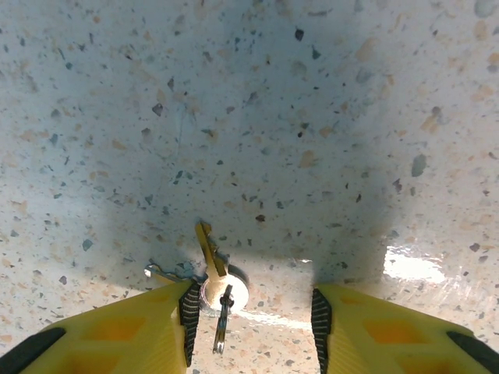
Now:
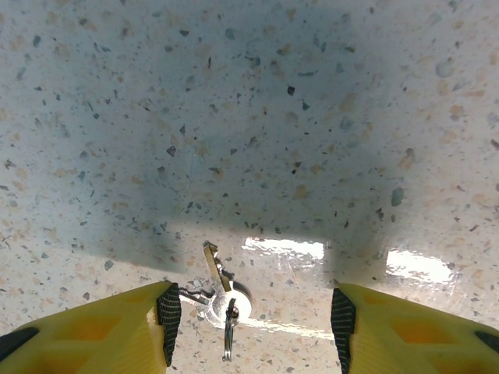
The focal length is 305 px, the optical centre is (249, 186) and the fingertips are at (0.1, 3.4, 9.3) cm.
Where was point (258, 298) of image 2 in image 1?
[256, 283]
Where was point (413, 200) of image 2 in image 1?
[437, 170]
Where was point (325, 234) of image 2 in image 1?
[334, 209]
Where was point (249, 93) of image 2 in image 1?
[249, 38]
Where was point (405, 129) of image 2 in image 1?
[433, 83]
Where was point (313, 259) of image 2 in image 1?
[320, 238]
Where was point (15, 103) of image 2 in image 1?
out of view
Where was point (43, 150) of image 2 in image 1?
[7, 108]
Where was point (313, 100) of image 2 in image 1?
[324, 46]
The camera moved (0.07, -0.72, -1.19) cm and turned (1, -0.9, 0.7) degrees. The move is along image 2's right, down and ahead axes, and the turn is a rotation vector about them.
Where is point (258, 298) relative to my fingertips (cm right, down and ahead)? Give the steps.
Match in image 1: (256, 283)
Lens distortion: small
With the camera's turn undone = (256, 283) rotated by (-1, 0.9, -0.7) degrees = (262, 289)
Shift in y = 289 − 298 = -9 px, too small to triangulate
Depth by eye ≈ 10.3 cm
Right of the camera = (x − centre x) × depth / focal length = (258 − 249) × 10.3 / 305 = 0.3 cm
Down from the camera = (y − centre y) × depth / focal length = (298 − 186) × 10.3 / 305 = 3.8 cm
Offset = (right, down, depth) − fingertips = (0.3, 3.8, 10.3) − (0.1, 3.4, 9.3) = (0.2, 0.4, 1.0) cm
Between the fingers? maybe
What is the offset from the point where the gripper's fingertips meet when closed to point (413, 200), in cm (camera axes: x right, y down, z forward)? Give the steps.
Match in image 1: (437, 170)
Lens distortion: small
With the camera's turn undone = (437, 170) rotated by (-1, 0.9, -0.7) degrees = (443, 173)
Shift in x = 443 − 413 = 30 px
Pixels from centre = 443 − 249 = 194 px
Depth = (focal length × move right − pixels from centre × move ahead) / shift = (305 × 0.07 − 194 × (-1.19)) / 30 = (21.35 − (-230.86)) / 30 = 252.21 / 30 = 8.4 cm
Right of the camera = (x − centre x) × depth / focal length = (413 − 249) × 8.4 / 305 = 4.5 cm
Down from the camera = (y − centre y) × depth / focal length = (200 − 186) × 8.4 / 305 = 0.4 cm
Offset = (right, down, depth) − fingertips = (4.5, 0.4, 8.4) − (0.1, 3.4, 9.3) = (4.4, -3.0, -0.9) cm
Between the fingers? no
